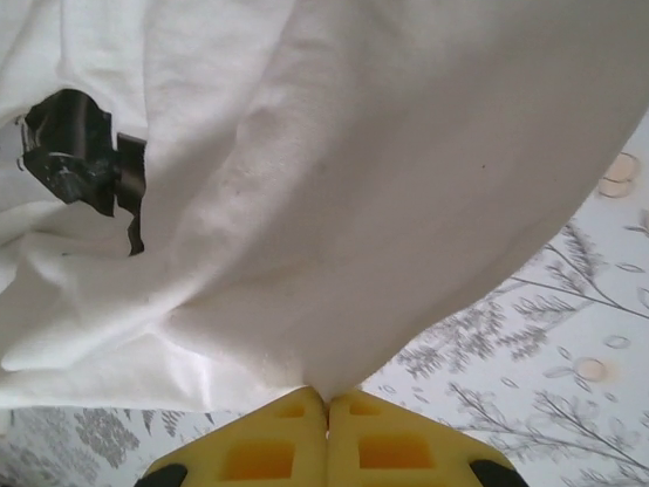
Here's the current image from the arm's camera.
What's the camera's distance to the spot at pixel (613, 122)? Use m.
0.122 meters.
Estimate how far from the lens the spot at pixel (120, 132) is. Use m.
The spot at pixel (120, 132) sits about 0.212 meters away.
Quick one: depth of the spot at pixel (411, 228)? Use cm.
Close to 13.8 centimeters.
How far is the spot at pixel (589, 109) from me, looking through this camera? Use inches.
4.8 inches or so.
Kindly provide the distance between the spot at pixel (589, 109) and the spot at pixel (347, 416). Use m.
Straight line: 0.105 meters.
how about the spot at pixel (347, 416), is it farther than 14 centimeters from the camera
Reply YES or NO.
NO
